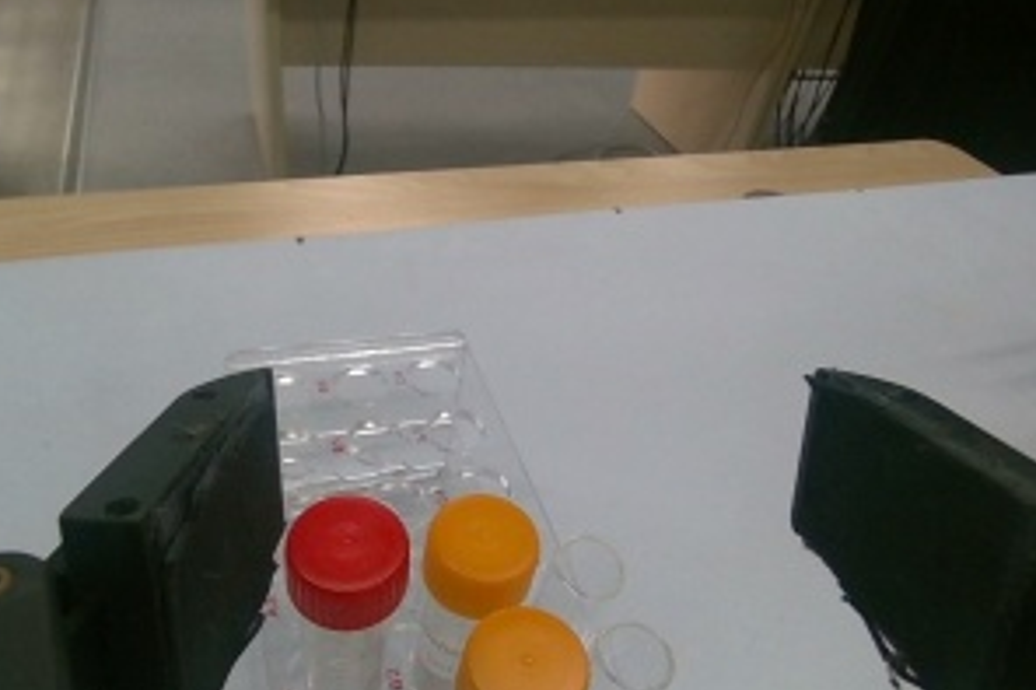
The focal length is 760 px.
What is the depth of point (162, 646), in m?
0.07
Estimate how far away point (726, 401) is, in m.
0.36
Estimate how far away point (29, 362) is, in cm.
32.7
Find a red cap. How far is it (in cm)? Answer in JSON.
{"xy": [344, 537], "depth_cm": 12.9}
